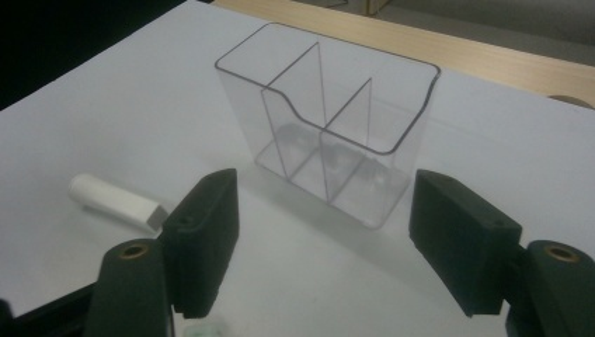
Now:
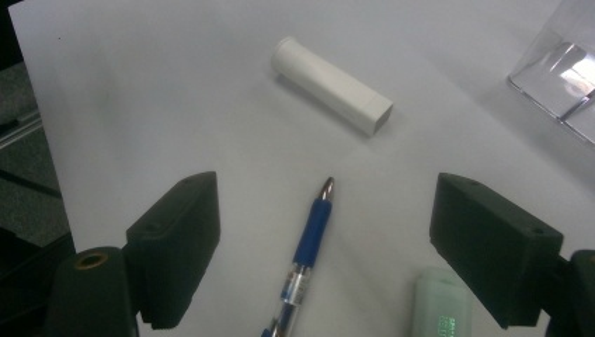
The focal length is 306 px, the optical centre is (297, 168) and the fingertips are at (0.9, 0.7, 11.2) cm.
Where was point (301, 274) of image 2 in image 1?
out of view
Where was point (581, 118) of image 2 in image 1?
[304, 175]
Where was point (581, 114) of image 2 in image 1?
[303, 171]
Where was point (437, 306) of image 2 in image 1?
out of view
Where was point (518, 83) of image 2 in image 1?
[261, 161]
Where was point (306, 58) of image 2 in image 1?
[94, 186]
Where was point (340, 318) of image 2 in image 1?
out of view
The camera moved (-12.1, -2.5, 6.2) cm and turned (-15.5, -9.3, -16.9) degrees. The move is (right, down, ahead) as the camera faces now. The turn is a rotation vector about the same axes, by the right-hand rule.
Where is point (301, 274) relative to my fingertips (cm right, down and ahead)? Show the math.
Same point in image 1: out of view, so can't triangulate
Depth by eye ≈ 16.3 cm
Right of the camera = (x − centre x) × depth ÷ focal length = (301 − 297) × 16.3 ÷ 306 = 0.2 cm
Down from the camera = (y − centre y) × depth ÷ focal length = (274 − 168) × 16.3 ÷ 306 = 5.6 cm
From the fingertips = (right, down, depth) − fingertips = (0.2, 5.6, 16.3) − (0.9, 0.7, 11.2) = (-0.7, 4.9, 5.1) cm
Between the fingers? no
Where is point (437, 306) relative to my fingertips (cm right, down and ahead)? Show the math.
Same point in image 1: out of view, so can't triangulate
Depth by eye ≈ 14.2 cm
Right of the camera = (x − centre x) × depth ÷ focal length = (437 − 297) × 14.2 ÷ 306 = 6.5 cm
Down from the camera = (y − centre y) × depth ÷ focal length = (306 − 168) × 14.2 ÷ 306 = 6.4 cm
From the fingertips = (right, down, depth) − fingertips = (6.5, 6.4, 14.2) − (0.9, 0.7, 11.2) = (5.6, 5.7, 3.0) cm
Between the fingers? no
